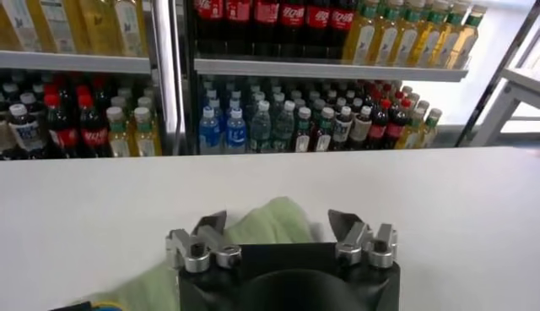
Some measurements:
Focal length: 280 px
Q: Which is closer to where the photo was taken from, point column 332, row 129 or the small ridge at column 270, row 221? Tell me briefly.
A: Looks like the small ridge at column 270, row 221.
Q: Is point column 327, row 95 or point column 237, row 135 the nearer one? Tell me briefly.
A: Point column 237, row 135, I think.
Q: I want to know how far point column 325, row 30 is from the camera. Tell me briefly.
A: It's about 0.777 m away.
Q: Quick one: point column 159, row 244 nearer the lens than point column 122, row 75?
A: yep
